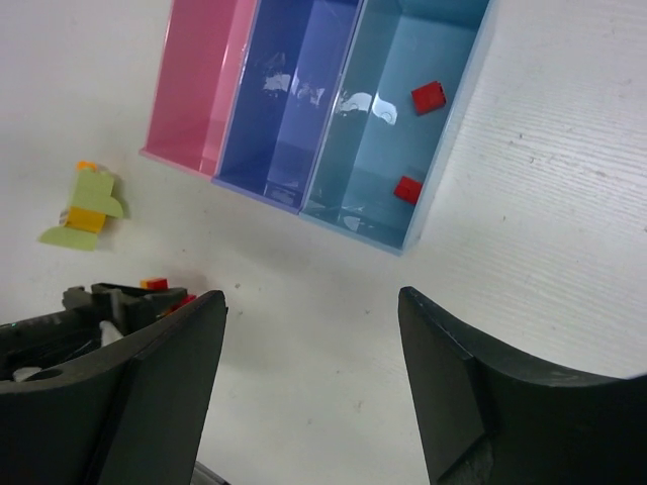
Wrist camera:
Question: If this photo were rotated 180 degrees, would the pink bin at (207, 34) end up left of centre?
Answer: no

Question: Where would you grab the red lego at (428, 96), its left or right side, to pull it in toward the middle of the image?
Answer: left

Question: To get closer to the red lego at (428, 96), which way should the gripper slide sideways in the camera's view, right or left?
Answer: right

